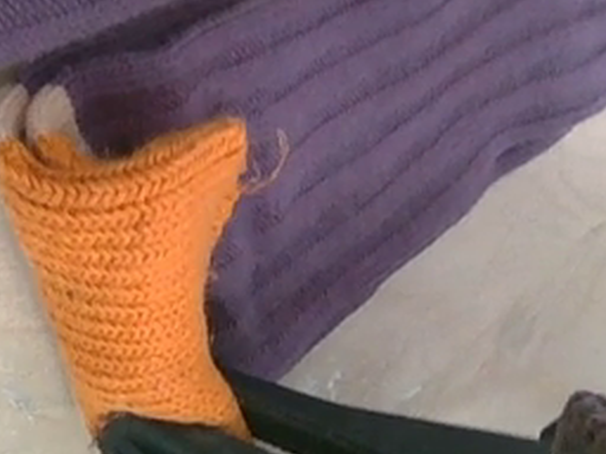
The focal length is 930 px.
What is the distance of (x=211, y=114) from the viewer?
15.8cm

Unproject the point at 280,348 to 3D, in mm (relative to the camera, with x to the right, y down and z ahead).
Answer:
(-5, 25, 195)

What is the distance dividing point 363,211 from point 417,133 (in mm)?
22

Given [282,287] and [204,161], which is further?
[282,287]

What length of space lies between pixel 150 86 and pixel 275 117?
0.101 ft

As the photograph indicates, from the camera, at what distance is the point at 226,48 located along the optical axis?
0.514 feet

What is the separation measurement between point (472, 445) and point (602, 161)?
0.526ft

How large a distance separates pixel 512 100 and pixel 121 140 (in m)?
0.116

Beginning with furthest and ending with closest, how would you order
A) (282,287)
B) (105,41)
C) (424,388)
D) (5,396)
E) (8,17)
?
(424,388) > (282,287) > (5,396) > (105,41) > (8,17)

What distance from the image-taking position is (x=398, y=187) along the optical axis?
0.207 metres

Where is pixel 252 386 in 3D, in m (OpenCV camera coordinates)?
(-0.009, 0.029, 0.171)

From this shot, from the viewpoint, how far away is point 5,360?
160mm

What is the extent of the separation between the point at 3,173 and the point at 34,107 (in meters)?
0.011

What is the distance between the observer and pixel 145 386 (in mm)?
152

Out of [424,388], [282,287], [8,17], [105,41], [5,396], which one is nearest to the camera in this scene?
[8,17]

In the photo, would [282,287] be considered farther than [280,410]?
Yes

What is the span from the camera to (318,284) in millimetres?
197

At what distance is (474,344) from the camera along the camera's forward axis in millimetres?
285

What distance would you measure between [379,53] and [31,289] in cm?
8.2

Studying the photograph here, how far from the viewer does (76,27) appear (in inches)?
5.06

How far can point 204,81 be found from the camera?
0.508 feet

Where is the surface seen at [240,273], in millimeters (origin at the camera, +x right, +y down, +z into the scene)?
(-12, 9, 180)
